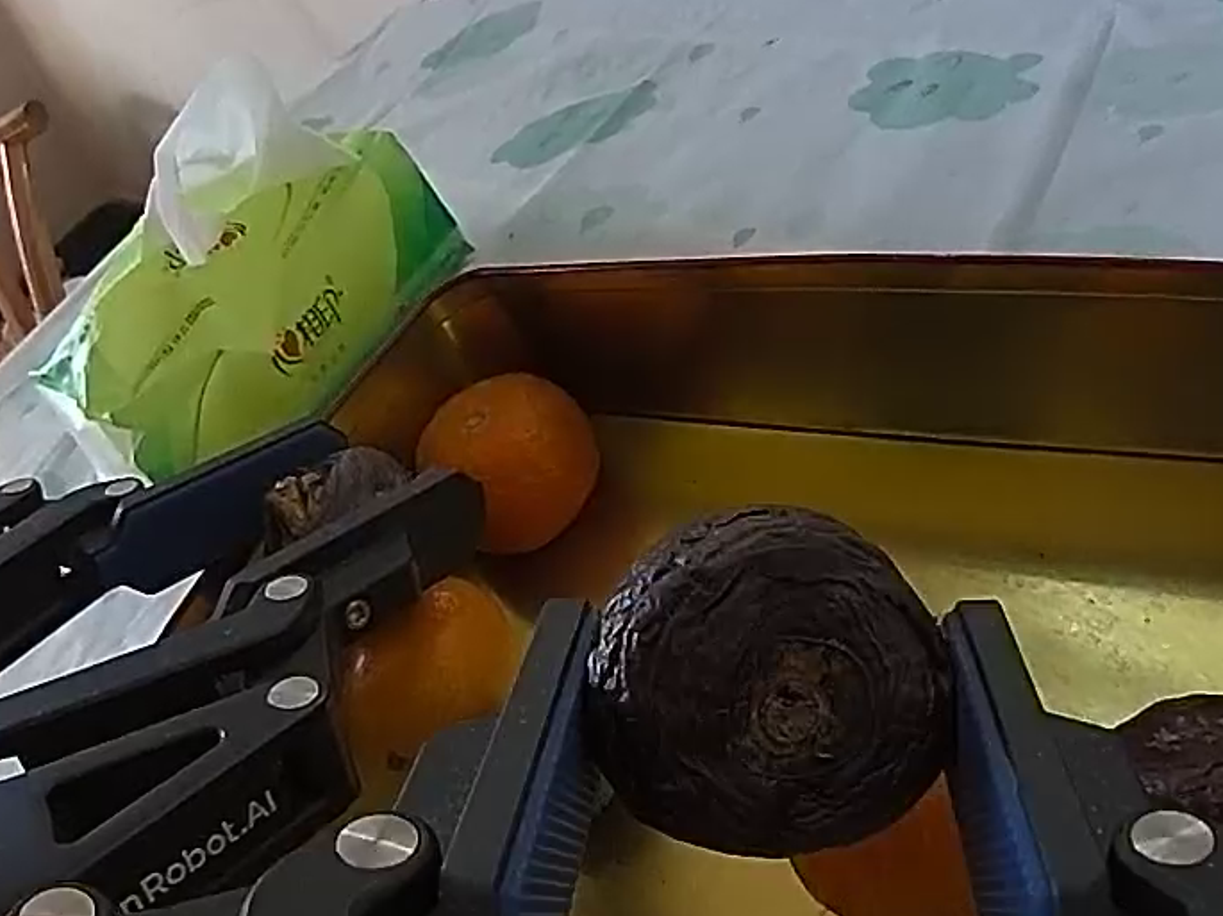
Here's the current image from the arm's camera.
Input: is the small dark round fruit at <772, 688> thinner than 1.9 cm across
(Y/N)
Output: N.
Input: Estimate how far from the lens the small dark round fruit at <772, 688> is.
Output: 104 mm.
